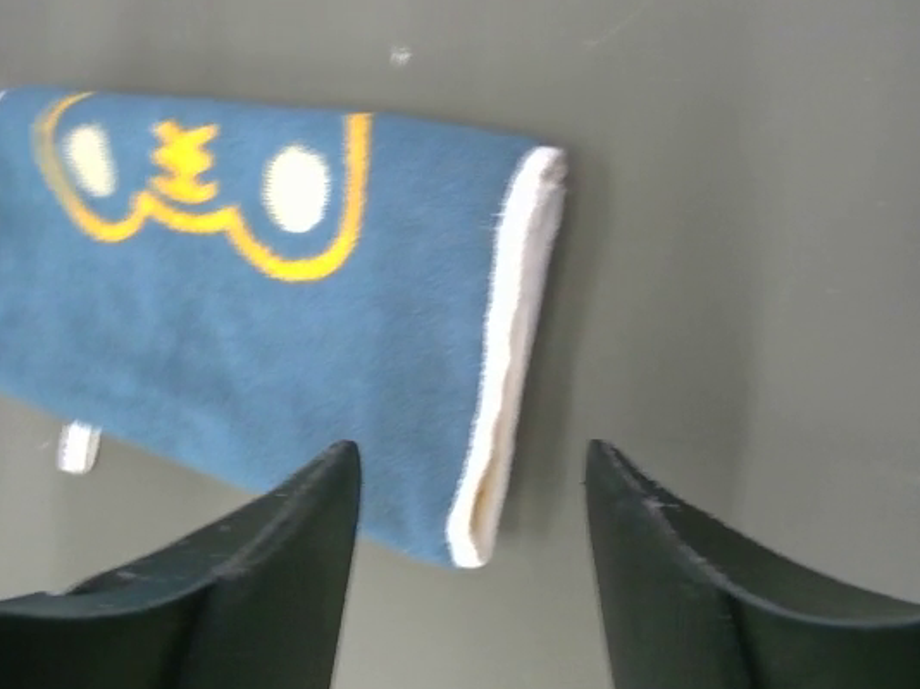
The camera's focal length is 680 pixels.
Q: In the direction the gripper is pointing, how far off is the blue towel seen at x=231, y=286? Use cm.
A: 8.9 centimetres.
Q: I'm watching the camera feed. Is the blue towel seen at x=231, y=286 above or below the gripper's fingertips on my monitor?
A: Above.
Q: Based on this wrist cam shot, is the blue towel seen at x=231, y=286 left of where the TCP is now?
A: Yes.
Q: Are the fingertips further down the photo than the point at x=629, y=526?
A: No.
